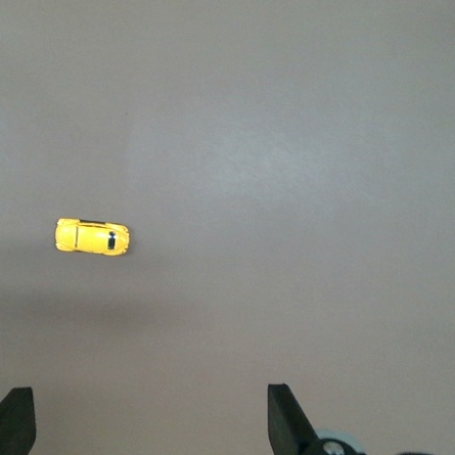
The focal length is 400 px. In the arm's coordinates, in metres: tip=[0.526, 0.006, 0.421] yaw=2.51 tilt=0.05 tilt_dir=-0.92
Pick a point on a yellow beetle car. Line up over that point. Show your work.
Yellow beetle car: at (77, 235)
Going straight down, the gripper lands at: (181, 257)
Gap right in the image ≈ -0.144 m
Gap up in the image ≈ 0.037 m
Image right, in the arm's axes = (cos(yaw), sin(yaw)) = (cos(2.51), sin(2.51)) = (-0.807, 0.590)
Image up, in the arm's axes = (-sin(yaw), cos(yaw)) = (-0.590, -0.807)
Move = gap right × image right + gap up × image up = -0.144 × (-0.807, 0.590) + 0.037 × (-0.590, -0.807) = (0.094, -0.115) m
Target = tip + move = (0.526, 0.006) + (0.094, -0.115) = (0.620, -0.109) m
Distance to move = √(0.094² + (-0.115)²) = 0.149 m
Already lined up (within 0.02 m)? 0.149 ≥ 0.02, so no
